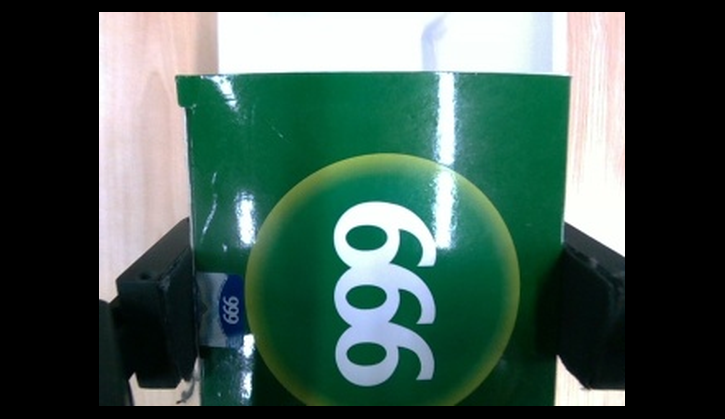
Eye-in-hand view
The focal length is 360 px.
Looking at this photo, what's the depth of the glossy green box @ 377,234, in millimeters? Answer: About 61 mm from the camera.
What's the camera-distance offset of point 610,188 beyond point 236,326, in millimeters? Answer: Roughly 305 mm.
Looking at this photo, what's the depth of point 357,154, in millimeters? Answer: Close to 61 mm.
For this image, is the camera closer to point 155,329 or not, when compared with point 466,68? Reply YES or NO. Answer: YES.
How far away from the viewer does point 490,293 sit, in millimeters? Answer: Approximately 65 mm.
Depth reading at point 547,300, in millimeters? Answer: About 70 mm.
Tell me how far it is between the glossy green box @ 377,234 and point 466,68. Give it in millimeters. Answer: I get 311 mm.
